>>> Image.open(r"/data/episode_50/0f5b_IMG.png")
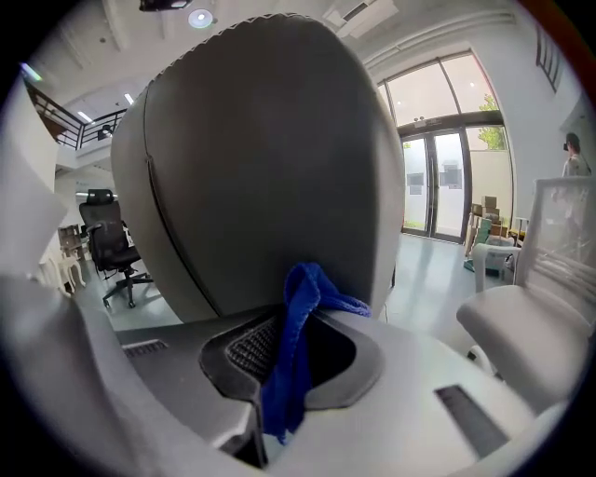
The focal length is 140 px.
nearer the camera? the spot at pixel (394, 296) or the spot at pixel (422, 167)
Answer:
The spot at pixel (394, 296)
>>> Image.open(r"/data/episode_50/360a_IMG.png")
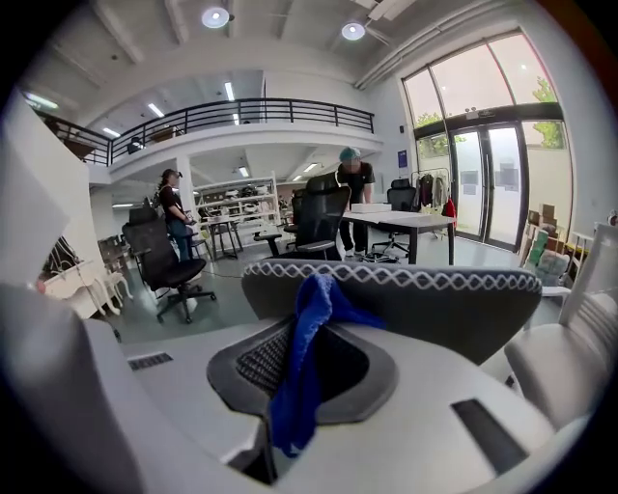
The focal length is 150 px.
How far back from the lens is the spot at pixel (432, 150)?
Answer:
2.68m
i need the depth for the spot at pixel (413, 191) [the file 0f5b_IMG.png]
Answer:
2.88m
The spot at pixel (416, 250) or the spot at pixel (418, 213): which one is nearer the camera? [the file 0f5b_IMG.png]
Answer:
The spot at pixel (416, 250)
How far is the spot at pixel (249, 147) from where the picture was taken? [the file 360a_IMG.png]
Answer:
2.99m
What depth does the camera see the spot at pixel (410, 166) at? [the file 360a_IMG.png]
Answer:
3.18m
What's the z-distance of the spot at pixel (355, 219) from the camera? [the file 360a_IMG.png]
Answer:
1.00m
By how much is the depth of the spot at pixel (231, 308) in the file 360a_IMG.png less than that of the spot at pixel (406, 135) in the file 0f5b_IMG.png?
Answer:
1.29m
